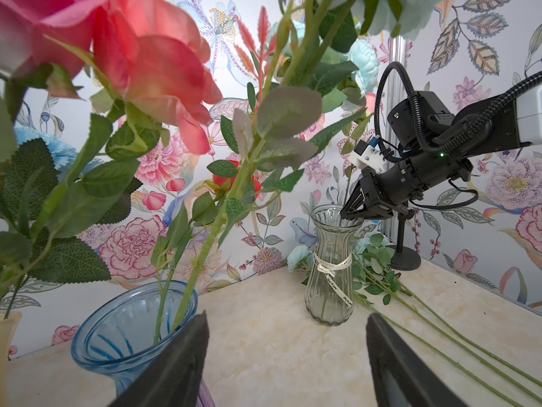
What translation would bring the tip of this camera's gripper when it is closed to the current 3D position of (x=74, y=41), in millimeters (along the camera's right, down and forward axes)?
(-89, -111, 3)

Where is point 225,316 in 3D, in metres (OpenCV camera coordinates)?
(-0.097, 0.232, 0.515)

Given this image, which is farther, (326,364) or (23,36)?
(326,364)

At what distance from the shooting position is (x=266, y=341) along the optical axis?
1.460ft

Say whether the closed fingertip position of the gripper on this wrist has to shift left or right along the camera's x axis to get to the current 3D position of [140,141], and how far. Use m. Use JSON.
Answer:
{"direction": "left", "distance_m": 0.081}

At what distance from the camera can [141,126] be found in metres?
0.136

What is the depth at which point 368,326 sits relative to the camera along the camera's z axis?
0.306 feet

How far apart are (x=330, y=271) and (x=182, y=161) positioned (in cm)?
38.3

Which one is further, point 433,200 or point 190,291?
point 433,200

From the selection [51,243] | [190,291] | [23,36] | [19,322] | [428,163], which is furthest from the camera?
[19,322]

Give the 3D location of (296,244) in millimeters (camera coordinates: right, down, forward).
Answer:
(78, 113, 685)

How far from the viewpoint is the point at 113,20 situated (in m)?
0.099

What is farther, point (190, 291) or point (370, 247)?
point (370, 247)

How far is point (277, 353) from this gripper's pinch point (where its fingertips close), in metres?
0.382

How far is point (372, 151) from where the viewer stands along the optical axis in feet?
1.367

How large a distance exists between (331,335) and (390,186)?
0.948 ft

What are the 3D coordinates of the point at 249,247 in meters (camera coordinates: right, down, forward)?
(-0.057, 0.111, 0.627)

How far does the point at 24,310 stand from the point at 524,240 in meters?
1.052

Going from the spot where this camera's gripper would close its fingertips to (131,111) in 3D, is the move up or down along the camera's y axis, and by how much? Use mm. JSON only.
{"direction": "up", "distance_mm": 94}

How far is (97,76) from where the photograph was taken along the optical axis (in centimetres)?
11.8

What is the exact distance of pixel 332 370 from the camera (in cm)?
37.7

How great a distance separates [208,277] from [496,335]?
61.0 cm

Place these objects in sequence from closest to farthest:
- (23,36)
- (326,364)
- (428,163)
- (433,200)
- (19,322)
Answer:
(23,36), (428,163), (326,364), (19,322), (433,200)

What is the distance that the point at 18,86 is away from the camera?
0.111 metres

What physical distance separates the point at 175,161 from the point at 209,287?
1.009ft

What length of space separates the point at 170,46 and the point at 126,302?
0.246 meters

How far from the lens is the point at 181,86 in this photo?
11.4cm
